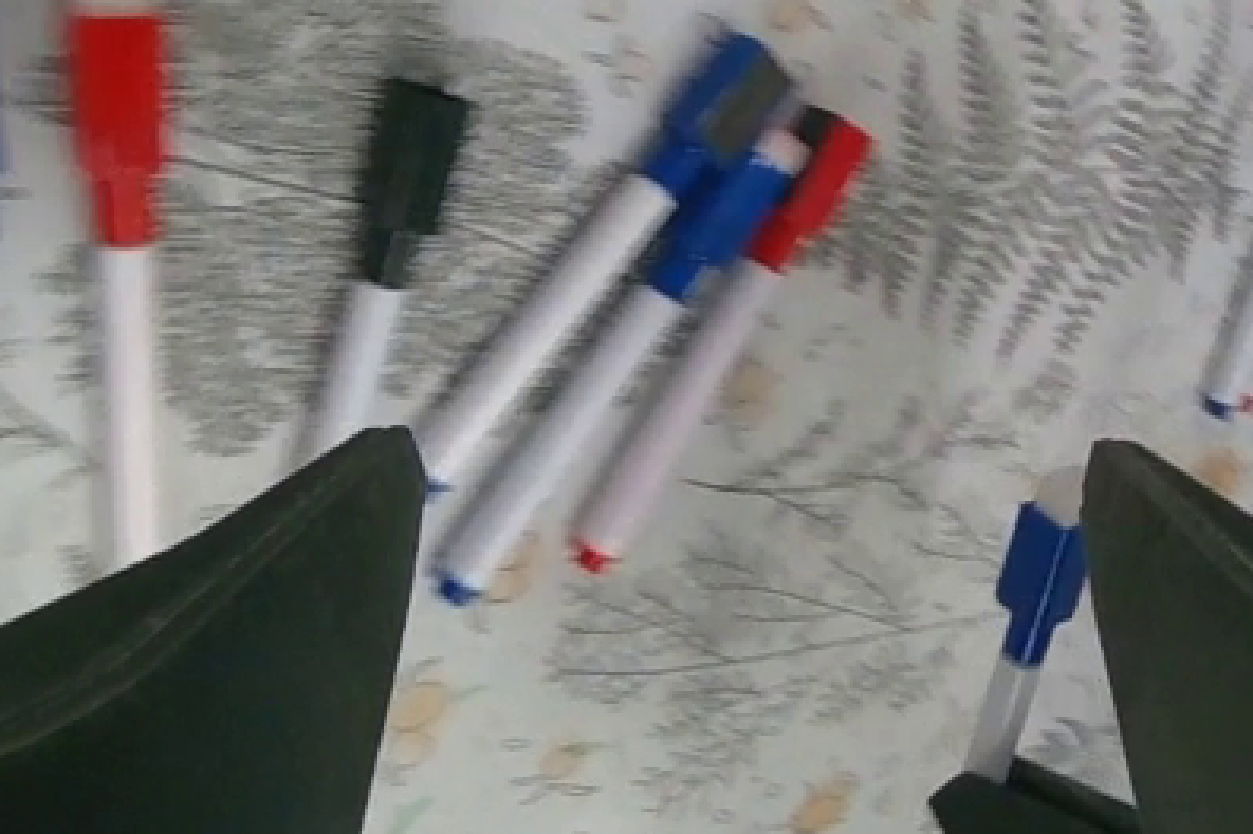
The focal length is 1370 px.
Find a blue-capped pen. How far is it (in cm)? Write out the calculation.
Location: (728, 210)
Edges: (440, 590), (788, 134)
Apparent span = sqrt((788 - 440)**2 + (590 - 134)**2) = 574 px
True span ~ 11.0 cm
Depth = focal length * true span / apparent span = 1370 * 11.0 / 574 = 26.3 cm
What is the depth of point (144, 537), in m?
0.218
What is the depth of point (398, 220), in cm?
22.4
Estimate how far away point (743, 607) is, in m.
0.318
